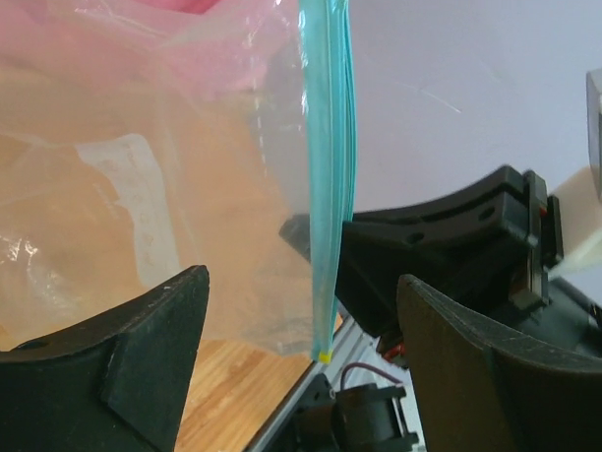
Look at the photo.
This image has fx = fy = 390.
which is deeper point (426,130) or point (465,393)
Point (426,130) is farther.

Please estimate how far point (7,14) lies from point (21,173). Answer in inches.
About 6.0 inches.

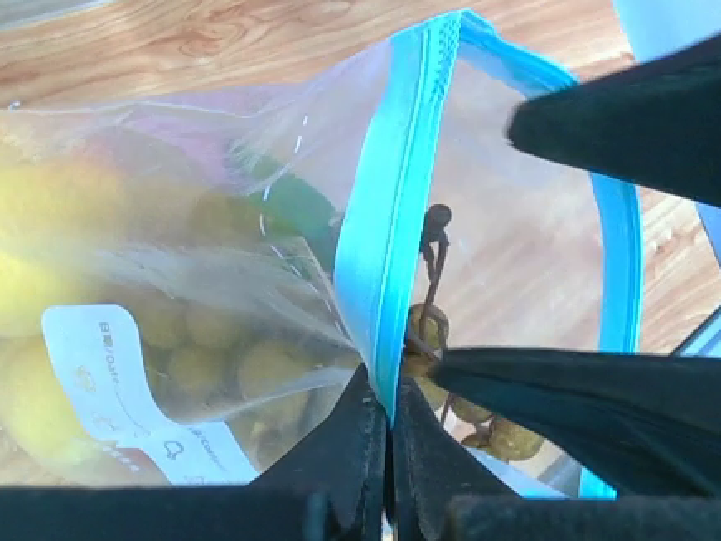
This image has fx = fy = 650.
which is deeper point (544,424) or point (556,284)
Point (556,284) is farther.

Please estimate how far point (471,148) lies from point (696,148). Answer in inches.
About 13.7 inches.

